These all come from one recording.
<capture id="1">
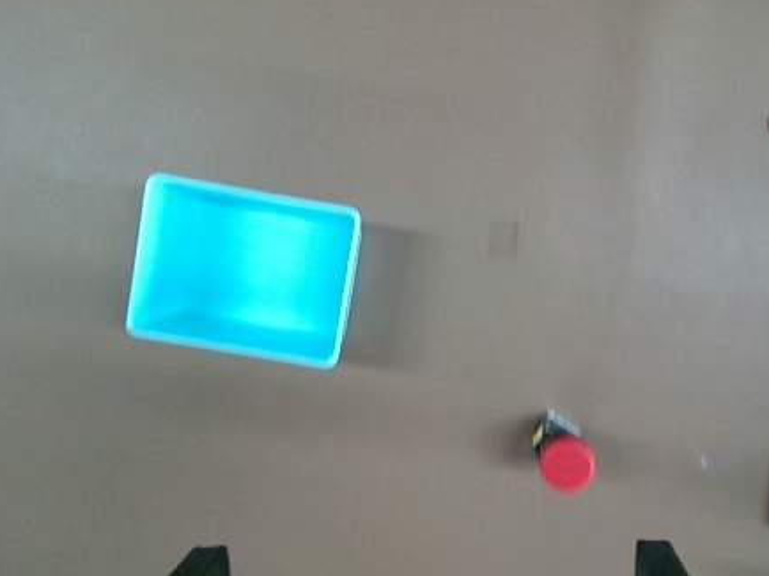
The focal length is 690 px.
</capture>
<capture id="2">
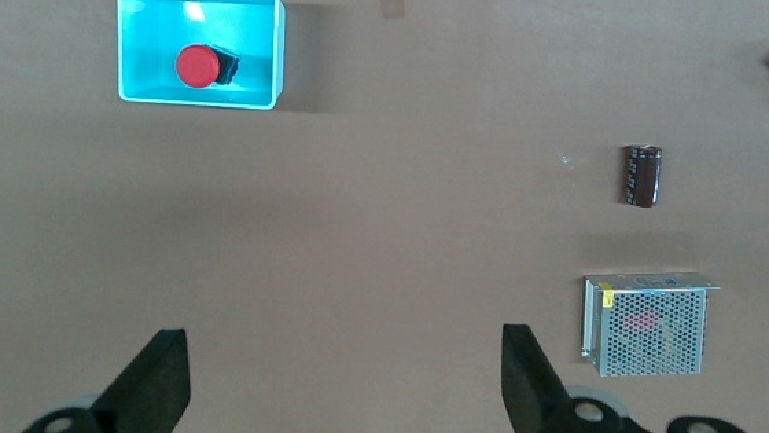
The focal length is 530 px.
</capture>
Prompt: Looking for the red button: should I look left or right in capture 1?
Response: right

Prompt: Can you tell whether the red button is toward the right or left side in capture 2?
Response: left

